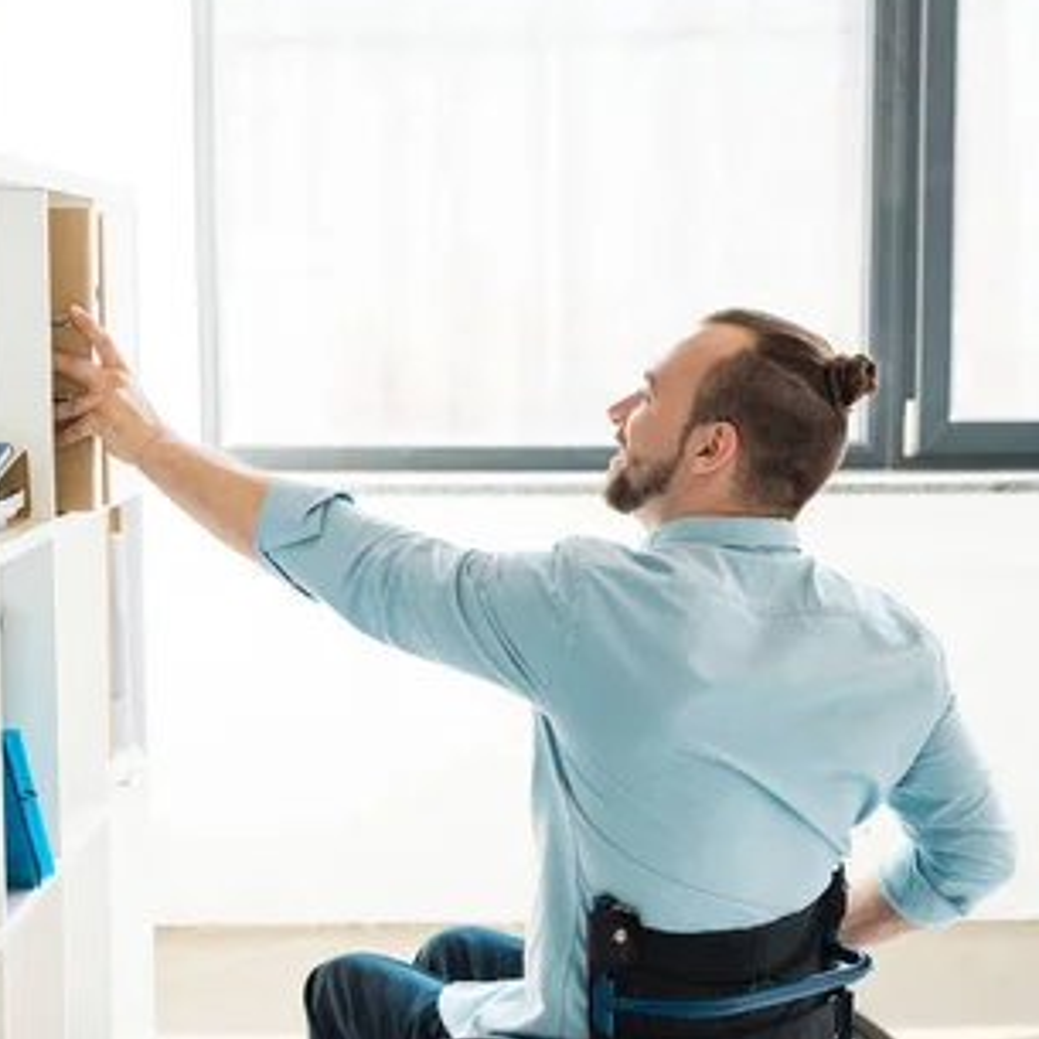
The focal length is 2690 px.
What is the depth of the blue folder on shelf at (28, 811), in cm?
243.4
